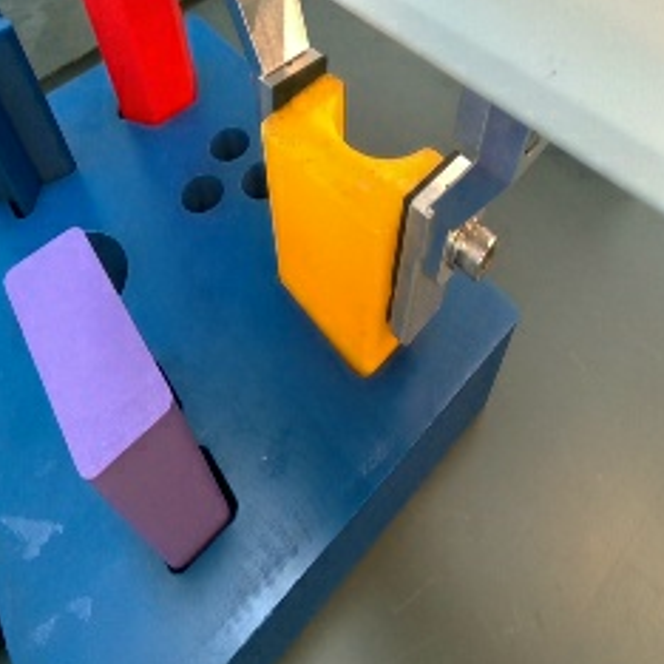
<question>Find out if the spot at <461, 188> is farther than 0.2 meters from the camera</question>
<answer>no</answer>
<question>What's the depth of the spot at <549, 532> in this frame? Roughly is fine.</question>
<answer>17 centimeters or so.</answer>
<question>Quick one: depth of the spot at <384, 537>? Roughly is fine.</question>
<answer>The spot at <384, 537> sits about 18 centimeters away.</answer>
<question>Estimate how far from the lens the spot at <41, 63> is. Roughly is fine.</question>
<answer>31 centimeters from the camera.</answer>
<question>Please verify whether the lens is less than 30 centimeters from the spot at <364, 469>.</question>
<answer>yes</answer>
